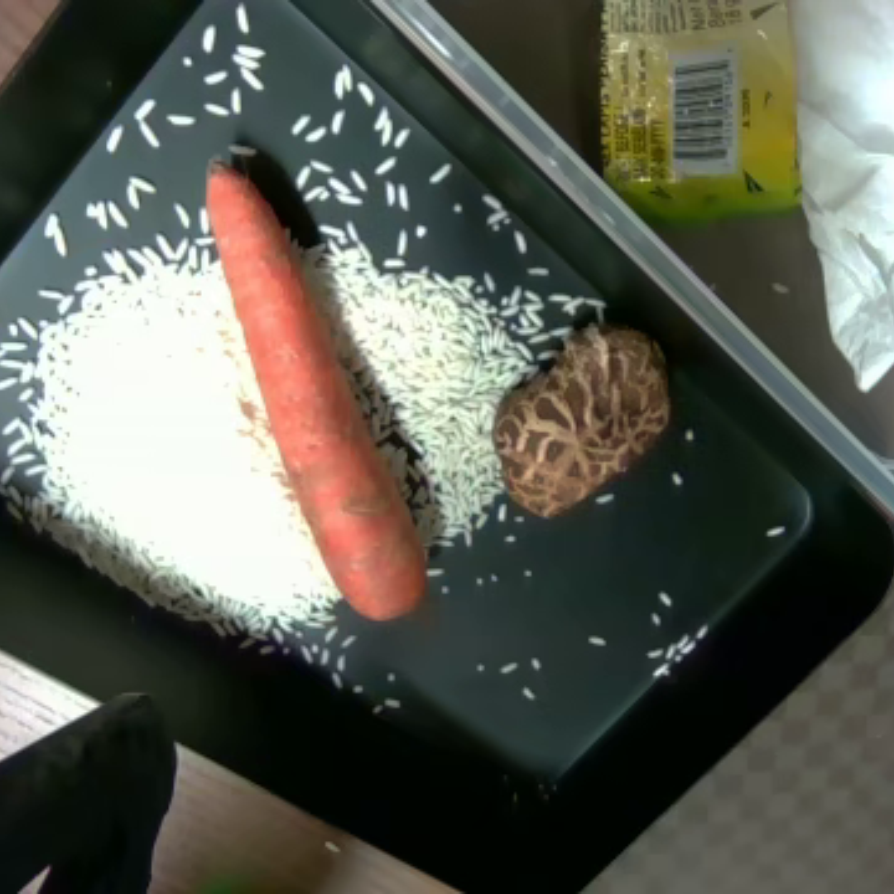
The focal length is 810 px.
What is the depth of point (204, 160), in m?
0.22
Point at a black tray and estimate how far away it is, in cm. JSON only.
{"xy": [502, 785], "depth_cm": 30.8}
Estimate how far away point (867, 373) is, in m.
0.25
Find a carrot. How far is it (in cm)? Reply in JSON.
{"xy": [341, 483], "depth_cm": 22.7}
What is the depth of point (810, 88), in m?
0.22
